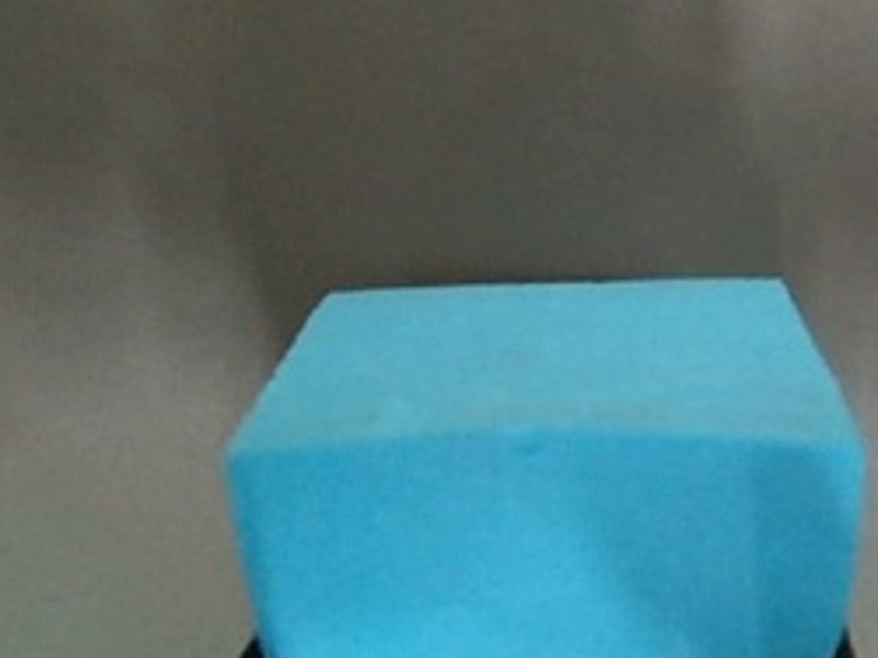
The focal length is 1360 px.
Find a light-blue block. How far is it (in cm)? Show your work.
Location: (550, 516)
Edge pixels: (258, 632), (842, 626)
Size in the image = √((842 − 258)² + (632 − 626)²) = 584 px
True size ≈ 5.6 cm
Depth = focal length × true size ÷ size in the image = 1360 × 5.6 ÷ 584 = 13.0 cm
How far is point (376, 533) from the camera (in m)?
0.13
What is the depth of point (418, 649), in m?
0.13
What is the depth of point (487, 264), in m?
0.18
